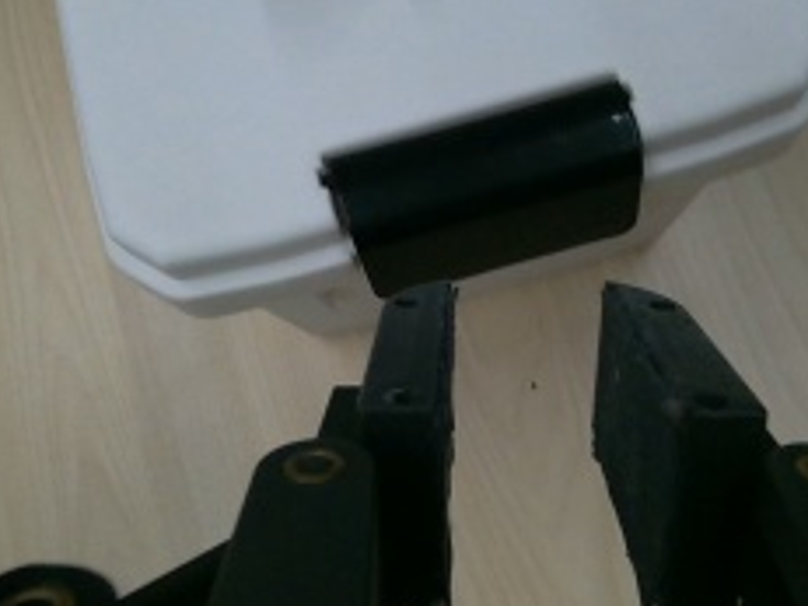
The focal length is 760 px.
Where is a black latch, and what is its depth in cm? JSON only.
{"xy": [480, 194], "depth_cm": 16.7}
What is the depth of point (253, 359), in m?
0.309
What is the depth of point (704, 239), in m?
0.313
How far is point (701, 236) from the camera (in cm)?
31.3
